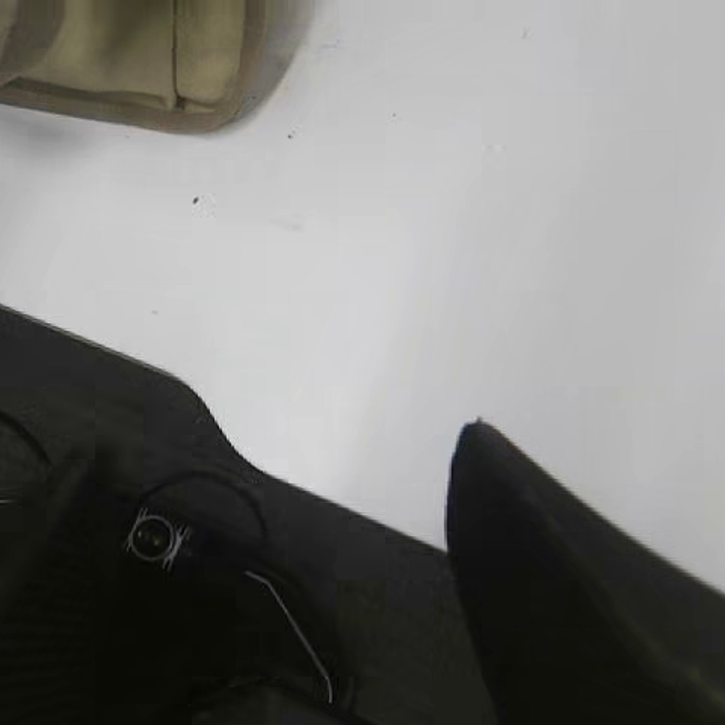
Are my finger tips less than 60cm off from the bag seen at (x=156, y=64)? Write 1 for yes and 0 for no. 1
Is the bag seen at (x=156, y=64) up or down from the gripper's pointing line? up
